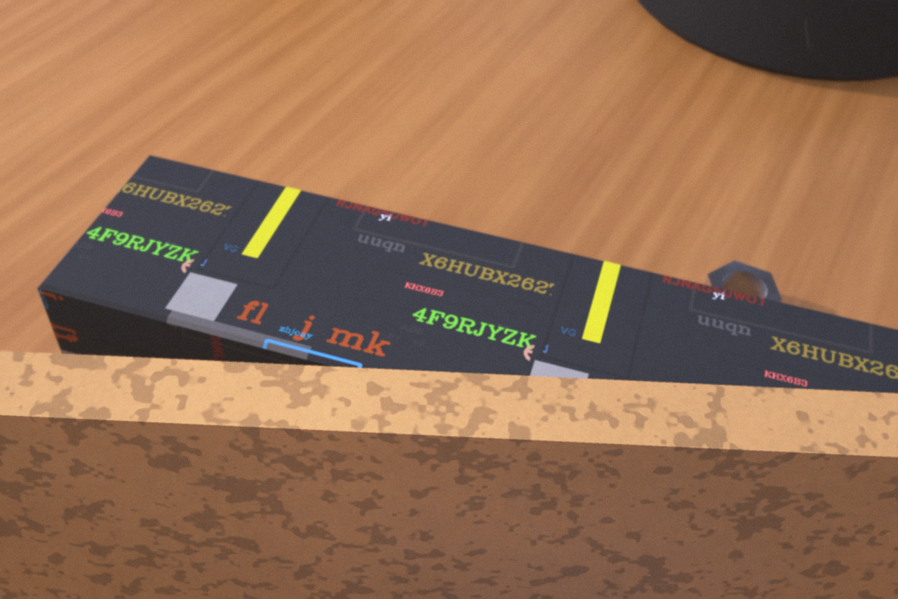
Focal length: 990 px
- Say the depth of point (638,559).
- Approx. 14.4 cm
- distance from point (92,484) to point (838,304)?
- Approx. 18.7 cm
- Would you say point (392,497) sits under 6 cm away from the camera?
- Nope
